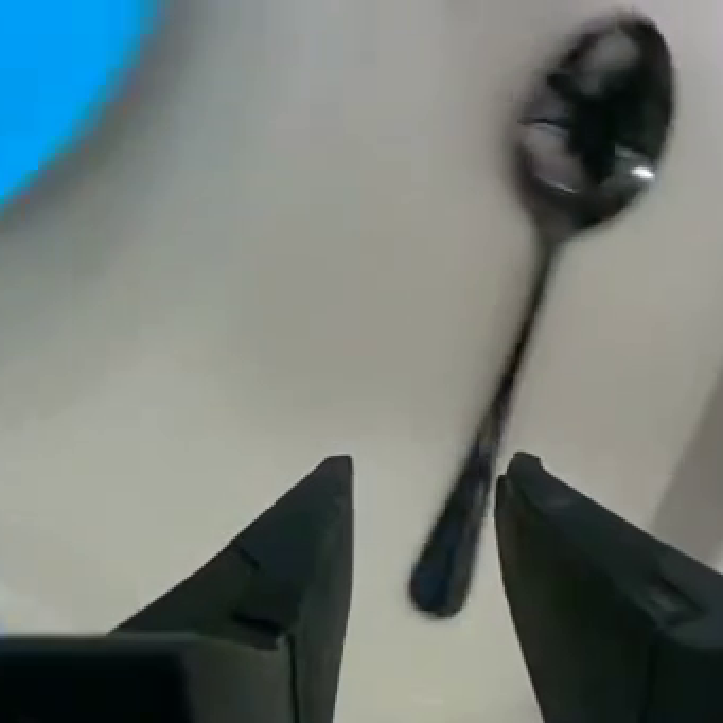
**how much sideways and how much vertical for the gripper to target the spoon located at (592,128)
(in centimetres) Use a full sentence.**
Aiming the tool tip at the spoon located at (592,128) without moving forward requires 4.5 centimeters right and 5.4 centimeters up.

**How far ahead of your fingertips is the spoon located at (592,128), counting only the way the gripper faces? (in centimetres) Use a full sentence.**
Only counting the approach direction, the spoon located at (592,128) is forward of the fingertip plane by 9.1 centimeters.

